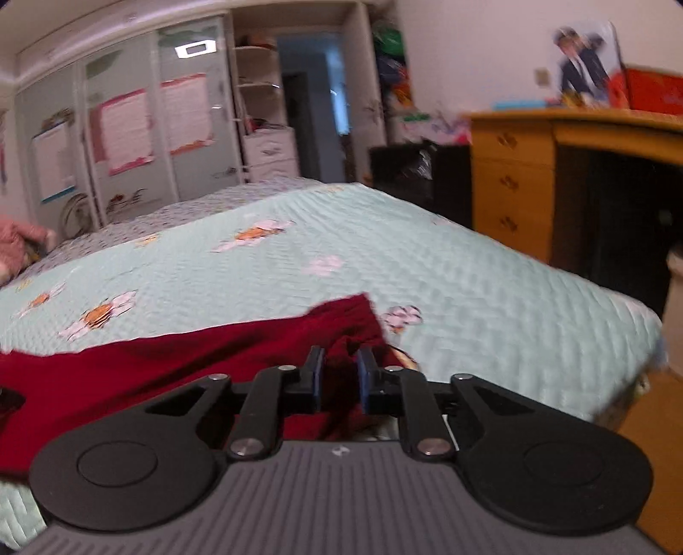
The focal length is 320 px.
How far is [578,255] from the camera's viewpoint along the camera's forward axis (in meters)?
0.98

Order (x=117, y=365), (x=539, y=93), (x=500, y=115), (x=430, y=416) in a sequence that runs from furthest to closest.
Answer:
(x=539, y=93) → (x=500, y=115) → (x=117, y=365) → (x=430, y=416)

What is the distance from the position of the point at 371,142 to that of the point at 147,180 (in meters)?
1.93

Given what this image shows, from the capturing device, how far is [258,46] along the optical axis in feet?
6.87

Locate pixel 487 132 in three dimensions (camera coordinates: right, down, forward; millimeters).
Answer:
(530, -555, 1002)

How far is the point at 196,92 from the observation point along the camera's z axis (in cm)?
195.8

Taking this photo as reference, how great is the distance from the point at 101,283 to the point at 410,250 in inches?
20.21

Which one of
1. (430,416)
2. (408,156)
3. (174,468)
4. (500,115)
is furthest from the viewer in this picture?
(408,156)

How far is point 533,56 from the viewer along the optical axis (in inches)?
42.65

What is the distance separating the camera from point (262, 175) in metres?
2.35

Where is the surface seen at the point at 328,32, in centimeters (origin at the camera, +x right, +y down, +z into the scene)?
(-16.7, -251.6, 247.2)

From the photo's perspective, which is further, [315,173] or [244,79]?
[315,173]

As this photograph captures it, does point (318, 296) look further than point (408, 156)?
No

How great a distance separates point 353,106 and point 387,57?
64.0 cm

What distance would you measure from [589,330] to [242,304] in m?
0.30

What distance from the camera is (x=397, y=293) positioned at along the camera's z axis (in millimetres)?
272

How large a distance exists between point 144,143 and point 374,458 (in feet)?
8.83

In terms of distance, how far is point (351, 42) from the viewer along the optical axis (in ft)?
7.60

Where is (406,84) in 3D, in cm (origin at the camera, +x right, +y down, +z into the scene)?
(51.0, -163.5, 223.0)

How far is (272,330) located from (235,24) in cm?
297.0

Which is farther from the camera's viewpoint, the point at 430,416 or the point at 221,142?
the point at 221,142

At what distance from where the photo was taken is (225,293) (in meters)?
0.32

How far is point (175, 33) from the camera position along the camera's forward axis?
1.68m
